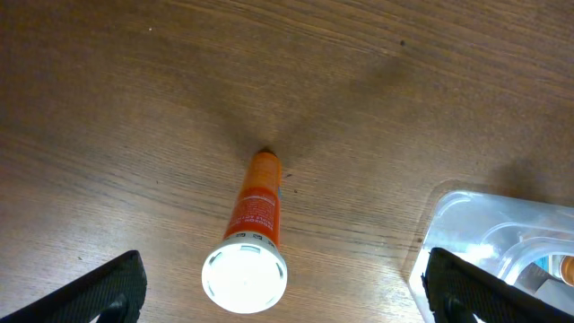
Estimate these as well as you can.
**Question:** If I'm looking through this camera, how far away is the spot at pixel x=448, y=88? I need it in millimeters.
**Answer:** Roughly 228 mm.

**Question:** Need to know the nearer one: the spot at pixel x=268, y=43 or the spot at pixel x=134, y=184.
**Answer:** The spot at pixel x=268, y=43.

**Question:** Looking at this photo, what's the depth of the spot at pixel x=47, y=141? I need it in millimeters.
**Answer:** Roughly 241 mm.

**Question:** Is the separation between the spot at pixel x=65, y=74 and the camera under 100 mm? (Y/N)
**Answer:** N.

